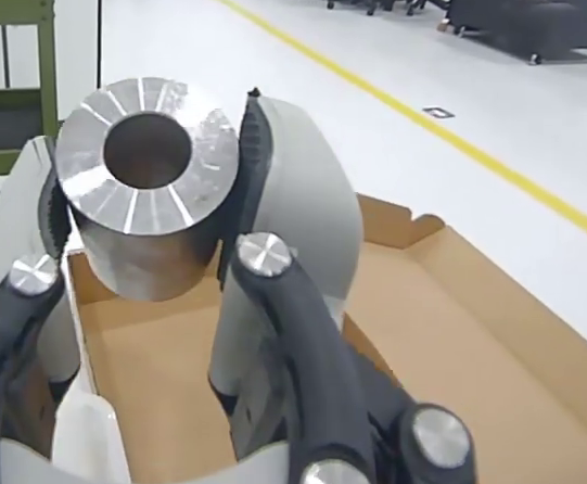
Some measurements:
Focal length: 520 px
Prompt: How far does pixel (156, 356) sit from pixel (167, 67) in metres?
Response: Around 2.206 meters

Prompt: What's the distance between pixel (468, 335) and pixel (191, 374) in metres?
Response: Around 0.266 meters

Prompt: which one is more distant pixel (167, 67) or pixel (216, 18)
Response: Pixel (216, 18)

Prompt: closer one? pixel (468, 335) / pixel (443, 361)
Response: Pixel (443, 361)

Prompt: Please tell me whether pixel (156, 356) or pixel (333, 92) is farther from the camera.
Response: Pixel (333, 92)

